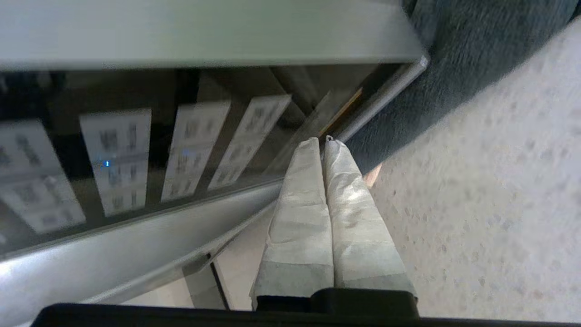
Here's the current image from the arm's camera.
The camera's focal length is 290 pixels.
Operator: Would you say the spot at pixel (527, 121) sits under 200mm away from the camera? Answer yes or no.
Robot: yes
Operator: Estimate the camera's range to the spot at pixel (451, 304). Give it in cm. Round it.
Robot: 15cm
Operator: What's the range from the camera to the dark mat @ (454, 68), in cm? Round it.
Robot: 12cm
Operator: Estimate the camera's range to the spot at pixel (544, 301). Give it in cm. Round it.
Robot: 12cm
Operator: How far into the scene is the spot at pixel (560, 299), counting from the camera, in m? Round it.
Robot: 0.11m
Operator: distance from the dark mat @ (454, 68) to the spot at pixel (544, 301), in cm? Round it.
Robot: 10cm
